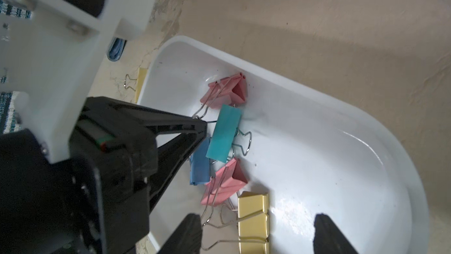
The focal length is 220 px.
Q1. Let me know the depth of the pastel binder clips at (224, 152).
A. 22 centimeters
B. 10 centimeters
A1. A. 22 centimeters

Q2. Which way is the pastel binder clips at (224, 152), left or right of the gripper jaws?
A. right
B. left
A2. B. left

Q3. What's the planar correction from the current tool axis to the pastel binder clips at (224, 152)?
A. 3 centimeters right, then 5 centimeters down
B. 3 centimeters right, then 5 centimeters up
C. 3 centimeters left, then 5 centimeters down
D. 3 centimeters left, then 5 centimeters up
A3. C. 3 centimeters left, then 5 centimeters down

